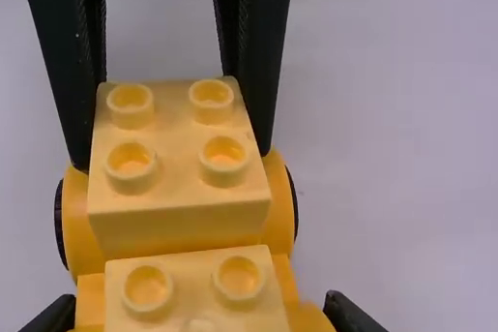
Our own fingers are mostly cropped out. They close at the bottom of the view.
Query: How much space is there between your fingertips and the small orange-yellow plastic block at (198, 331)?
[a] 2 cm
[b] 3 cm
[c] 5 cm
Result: b
